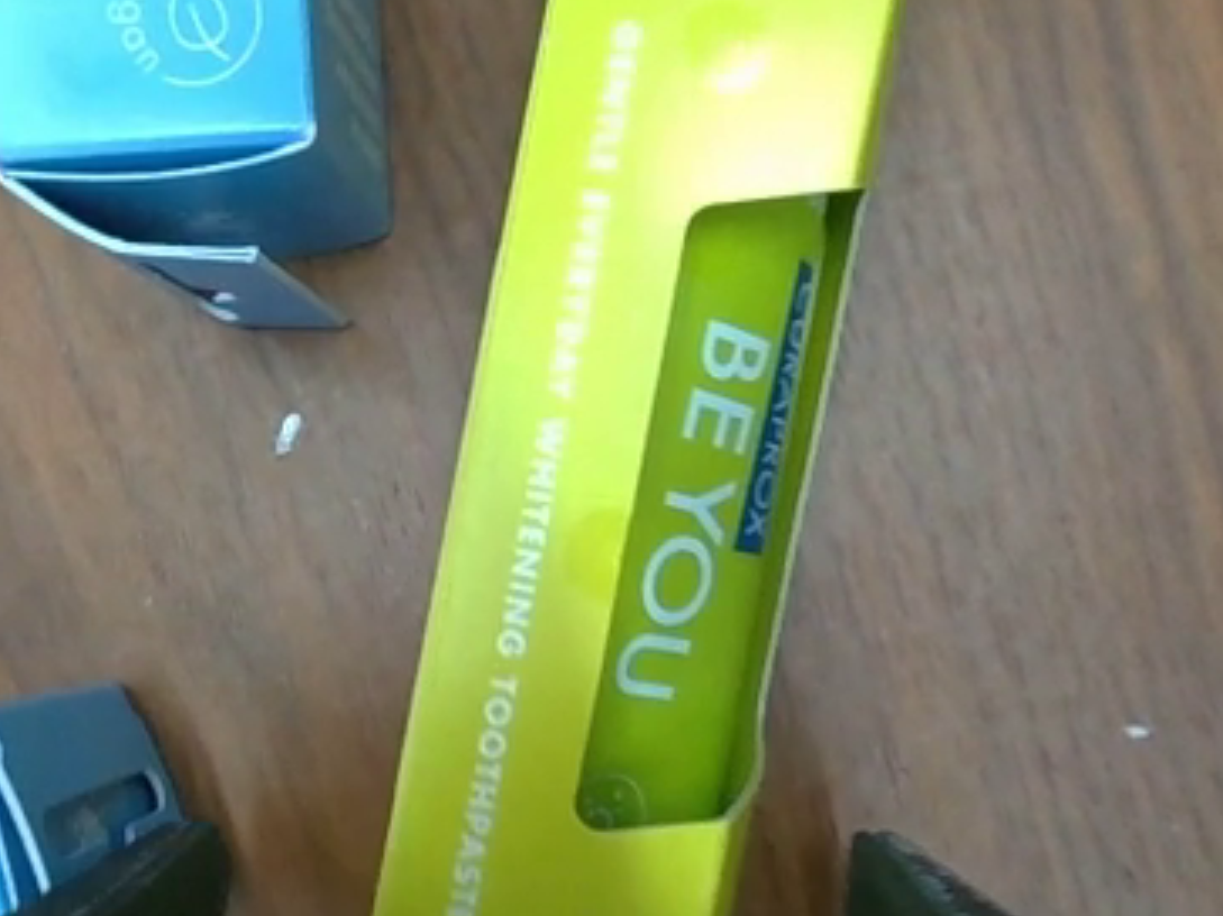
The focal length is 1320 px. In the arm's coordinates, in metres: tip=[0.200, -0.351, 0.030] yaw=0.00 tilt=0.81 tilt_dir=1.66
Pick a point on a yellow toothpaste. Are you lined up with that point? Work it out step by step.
Yellow toothpaste: pixel (621, 496)
Going straight down, the gripper lands at: (532, 860)
Error right in the picture ≈ 0.011 m
Error up in the picture ≈ 0.040 m
Picture right, in the arm's axes = (cos(yaw), sin(yaw)) = (cos(0.00), sin(0.00)) = (1.000, 0.000)
Picture up, in the arm's axes = (-sin(yaw), cos(yaw)) = (0.000, 1.000)
Move = error right × picture right + error up × picture up = 0.011 × (1.000, 0.000) + 0.040 × (0.000, 1.000) = (0.011, 0.040) m
Goal = tip + move = (0.200, -0.351) + (0.011, 0.040) = (0.211, -0.311) m
Length of the move = √(0.011² + 0.040²) = 0.041 m
Lined up (within 0.02 m)? 0.041 ≥ 0.02, so no
